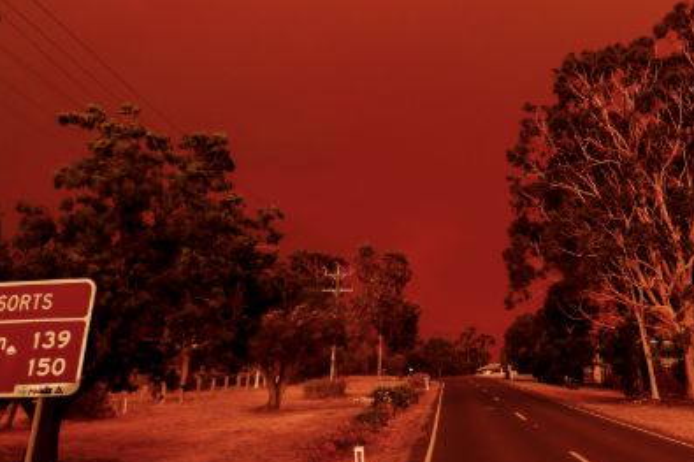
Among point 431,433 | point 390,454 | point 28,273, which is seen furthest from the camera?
point 431,433

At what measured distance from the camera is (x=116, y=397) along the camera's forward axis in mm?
46773

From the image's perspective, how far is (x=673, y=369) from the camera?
4511cm

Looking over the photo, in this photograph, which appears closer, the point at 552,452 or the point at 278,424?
the point at 552,452

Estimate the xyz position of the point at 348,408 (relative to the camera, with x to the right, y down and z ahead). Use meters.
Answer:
(0.42, 9.71, 38.18)

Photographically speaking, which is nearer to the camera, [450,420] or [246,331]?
[246,331]

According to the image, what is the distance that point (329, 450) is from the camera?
1886cm

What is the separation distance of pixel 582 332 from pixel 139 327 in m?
50.2

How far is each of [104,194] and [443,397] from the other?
33496mm

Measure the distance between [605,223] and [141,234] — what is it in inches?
1135

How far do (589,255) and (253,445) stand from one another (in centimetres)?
2270

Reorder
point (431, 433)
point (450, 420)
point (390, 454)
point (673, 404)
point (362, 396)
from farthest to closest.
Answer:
1. point (362, 396)
2. point (673, 404)
3. point (450, 420)
4. point (431, 433)
5. point (390, 454)

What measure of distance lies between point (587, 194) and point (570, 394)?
19.5 m

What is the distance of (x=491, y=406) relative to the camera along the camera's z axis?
113 feet

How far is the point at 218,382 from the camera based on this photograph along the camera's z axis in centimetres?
7617

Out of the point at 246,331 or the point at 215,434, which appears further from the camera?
the point at 215,434

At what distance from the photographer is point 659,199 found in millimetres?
35056

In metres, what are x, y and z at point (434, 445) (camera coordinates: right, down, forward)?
(2.66, 6.14, 19.50)

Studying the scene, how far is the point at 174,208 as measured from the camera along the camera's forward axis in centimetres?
1698

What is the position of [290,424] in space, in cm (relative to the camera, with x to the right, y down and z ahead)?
(-208, 809, 2983)

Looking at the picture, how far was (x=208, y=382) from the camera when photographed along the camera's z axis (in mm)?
69871

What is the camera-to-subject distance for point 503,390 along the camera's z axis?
53193mm

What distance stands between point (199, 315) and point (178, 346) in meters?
1.85
